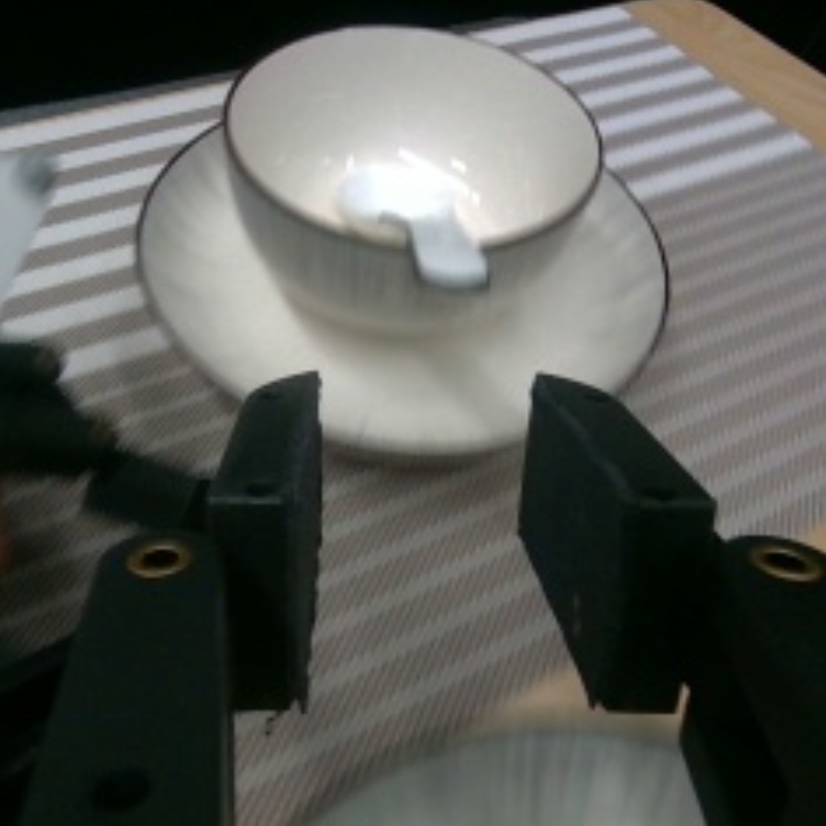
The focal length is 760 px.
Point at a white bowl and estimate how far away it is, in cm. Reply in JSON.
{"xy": [414, 148], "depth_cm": 27.0}
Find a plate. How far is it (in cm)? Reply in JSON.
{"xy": [425, 397], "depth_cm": 24.6}
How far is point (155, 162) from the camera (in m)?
0.33
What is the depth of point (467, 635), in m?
0.21
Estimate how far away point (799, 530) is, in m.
0.23
